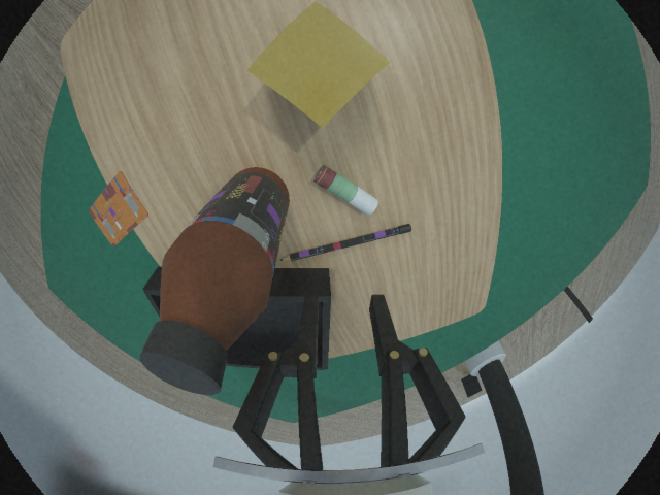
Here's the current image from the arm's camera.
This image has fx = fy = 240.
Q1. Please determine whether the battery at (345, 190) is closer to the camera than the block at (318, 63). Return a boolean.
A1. false

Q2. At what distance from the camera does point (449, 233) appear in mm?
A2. 205

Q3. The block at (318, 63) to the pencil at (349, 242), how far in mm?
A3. 140

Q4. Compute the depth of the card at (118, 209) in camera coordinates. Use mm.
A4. 167

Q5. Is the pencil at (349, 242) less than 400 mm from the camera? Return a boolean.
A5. true

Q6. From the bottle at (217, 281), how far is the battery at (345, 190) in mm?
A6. 114

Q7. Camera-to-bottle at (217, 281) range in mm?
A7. 75

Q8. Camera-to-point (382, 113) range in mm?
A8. 145

